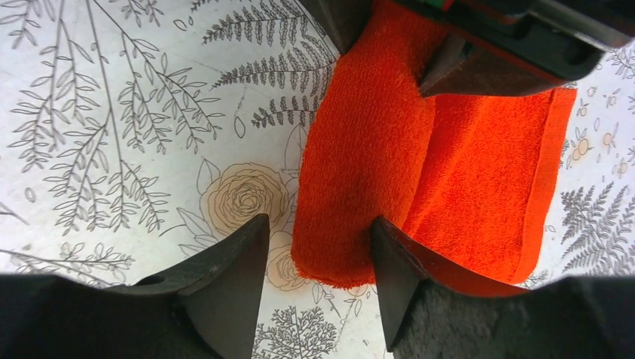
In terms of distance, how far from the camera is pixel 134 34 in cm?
12.4

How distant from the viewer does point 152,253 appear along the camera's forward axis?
0.471ft

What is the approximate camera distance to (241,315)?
9.7cm

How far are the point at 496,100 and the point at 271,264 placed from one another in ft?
0.478

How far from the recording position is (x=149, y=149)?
5.29 inches

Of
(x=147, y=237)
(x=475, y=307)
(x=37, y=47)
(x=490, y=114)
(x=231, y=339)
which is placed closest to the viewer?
(x=475, y=307)

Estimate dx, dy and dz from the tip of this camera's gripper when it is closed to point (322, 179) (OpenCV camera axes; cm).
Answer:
(0.2, -1.9, -1.4)

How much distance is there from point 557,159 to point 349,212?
0.144m

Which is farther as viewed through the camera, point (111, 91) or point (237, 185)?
point (237, 185)

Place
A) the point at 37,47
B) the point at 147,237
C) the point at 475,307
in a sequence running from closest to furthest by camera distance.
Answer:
1. the point at 475,307
2. the point at 37,47
3. the point at 147,237

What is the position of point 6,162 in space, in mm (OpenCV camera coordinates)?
(-117, -8, 120)

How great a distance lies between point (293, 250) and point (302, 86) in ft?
0.246

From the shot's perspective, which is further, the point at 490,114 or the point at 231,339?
the point at 490,114

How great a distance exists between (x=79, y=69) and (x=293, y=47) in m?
0.084

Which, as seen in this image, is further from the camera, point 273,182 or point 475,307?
point 273,182

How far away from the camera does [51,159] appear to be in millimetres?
124

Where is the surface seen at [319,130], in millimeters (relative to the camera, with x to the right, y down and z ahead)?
(0, -22, 137)

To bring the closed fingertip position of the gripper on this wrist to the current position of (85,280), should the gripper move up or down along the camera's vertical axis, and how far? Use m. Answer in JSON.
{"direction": "down", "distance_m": 0.024}

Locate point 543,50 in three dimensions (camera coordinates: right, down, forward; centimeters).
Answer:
(4.5, -2.7, 6.4)

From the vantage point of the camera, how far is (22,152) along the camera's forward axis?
12.0 centimetres

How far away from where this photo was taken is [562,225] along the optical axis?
0.763 feet

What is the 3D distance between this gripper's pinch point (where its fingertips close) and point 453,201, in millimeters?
79

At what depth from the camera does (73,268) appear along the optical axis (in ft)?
0.441

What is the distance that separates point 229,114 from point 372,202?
7.3cm

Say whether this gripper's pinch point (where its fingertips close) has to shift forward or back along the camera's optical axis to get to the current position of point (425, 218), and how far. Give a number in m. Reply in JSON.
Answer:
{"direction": "forward", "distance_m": 0.023}

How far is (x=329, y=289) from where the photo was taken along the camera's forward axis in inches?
7.03

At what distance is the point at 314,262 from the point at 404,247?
0.049 m
